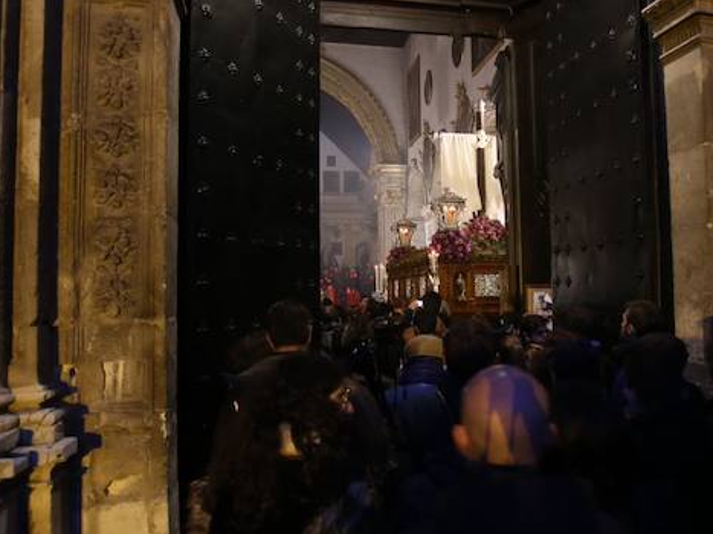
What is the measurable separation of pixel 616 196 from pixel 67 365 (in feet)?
14.5

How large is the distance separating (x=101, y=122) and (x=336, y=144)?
32.0 m

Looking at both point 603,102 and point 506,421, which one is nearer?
point 506,421

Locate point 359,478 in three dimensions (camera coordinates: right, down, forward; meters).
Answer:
(0.02, 0.71, 2.43)

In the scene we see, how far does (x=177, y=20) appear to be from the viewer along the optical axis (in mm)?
4059

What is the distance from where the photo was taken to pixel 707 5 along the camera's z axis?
4623 millimetres

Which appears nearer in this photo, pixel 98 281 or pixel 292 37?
pixel 98 281

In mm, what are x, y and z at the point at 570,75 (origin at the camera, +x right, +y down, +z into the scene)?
(2089, -1868, 6702)

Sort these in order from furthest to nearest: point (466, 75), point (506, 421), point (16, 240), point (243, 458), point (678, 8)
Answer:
point (466, 75)
point (678, 8)
point (16, 240)
point (243, 458)
point (506, 421)

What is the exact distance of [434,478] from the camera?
2.60 meters

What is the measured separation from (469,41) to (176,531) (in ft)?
47.2

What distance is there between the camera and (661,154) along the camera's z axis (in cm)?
542

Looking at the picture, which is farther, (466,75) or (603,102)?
(466,75)

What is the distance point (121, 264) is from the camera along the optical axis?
140 inches

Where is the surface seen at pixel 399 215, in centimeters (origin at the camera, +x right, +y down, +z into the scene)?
(139, -159, 2201)

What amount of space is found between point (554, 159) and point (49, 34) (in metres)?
4.88

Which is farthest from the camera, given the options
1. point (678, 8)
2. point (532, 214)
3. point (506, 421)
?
point (532, 214)

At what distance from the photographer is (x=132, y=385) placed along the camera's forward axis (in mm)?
3518

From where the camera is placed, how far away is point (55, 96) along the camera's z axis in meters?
3.57

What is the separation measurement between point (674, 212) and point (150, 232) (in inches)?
140

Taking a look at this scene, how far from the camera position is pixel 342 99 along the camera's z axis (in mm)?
23154

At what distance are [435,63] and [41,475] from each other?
1776 cm

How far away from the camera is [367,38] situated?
21977 millimetres
